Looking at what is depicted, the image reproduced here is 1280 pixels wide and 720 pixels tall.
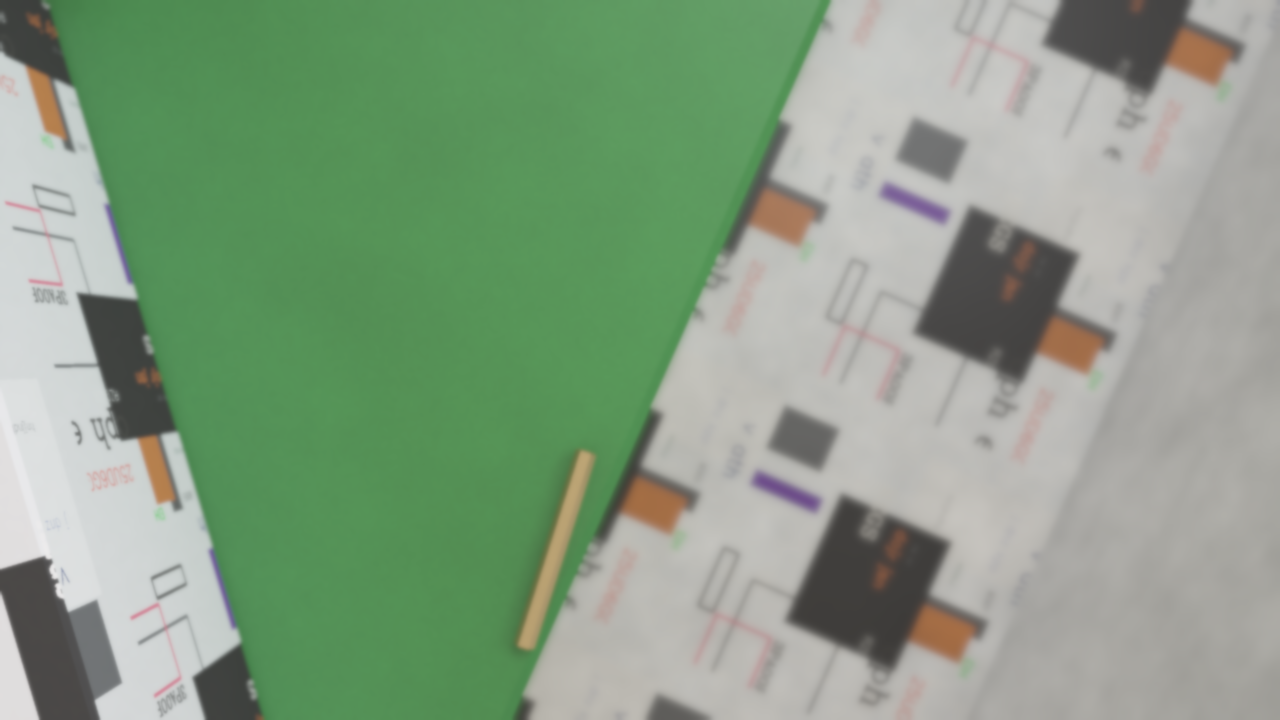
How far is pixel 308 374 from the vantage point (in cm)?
22.1

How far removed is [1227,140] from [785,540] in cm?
43.5

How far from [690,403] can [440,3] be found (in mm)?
728

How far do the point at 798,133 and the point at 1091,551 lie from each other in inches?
14.07

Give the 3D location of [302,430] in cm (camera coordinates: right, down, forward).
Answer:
(-5.8, 1.2, 22.1)

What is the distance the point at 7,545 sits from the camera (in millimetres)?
164

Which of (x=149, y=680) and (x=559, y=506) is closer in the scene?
(x=149, y=680)

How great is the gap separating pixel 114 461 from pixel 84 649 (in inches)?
1.37

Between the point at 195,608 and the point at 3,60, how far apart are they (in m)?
0.090

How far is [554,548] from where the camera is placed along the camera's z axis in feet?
0.716

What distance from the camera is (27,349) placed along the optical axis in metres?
0.175

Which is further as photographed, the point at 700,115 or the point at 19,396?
the point at 700,115

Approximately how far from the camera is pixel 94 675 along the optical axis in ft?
0.548

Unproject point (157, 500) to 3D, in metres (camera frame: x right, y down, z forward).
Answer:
(-0.077, 0.022, 0.204)

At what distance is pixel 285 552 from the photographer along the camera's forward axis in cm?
22.1

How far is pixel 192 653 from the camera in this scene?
7.85 inches

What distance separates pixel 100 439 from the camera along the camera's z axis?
0.622 ft

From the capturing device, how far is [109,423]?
0.194 m

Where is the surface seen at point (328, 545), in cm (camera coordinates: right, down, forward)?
(-5.4, 3.2, 22.1)

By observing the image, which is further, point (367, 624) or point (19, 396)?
point (367, 624)

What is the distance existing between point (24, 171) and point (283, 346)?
1.97 inches
